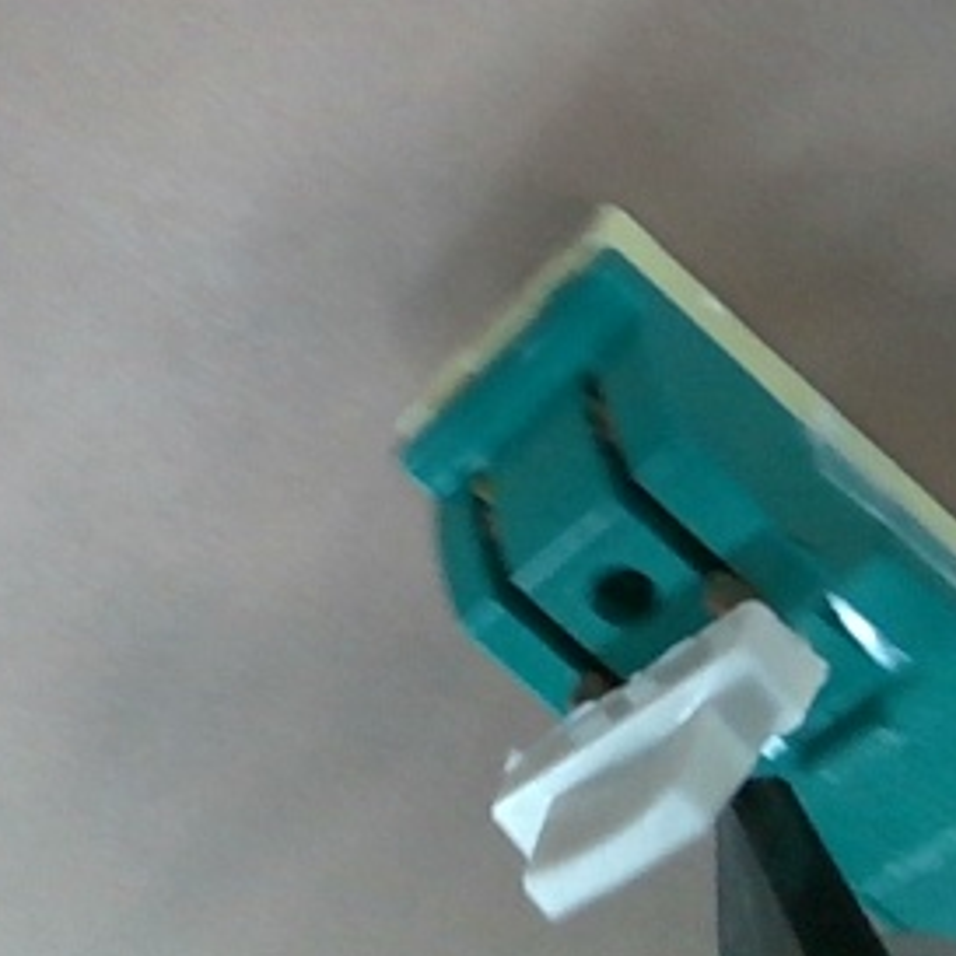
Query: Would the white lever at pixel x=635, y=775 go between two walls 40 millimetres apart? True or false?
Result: True
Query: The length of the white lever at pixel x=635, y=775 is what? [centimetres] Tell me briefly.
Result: The actual length of the white lever at pixel x=635, y=775 is close to 4.1 centimetres.
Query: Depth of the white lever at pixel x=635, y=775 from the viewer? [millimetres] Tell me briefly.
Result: The camera is separated from the white lever at pixel x=635, y=775 by 150 millimetres.
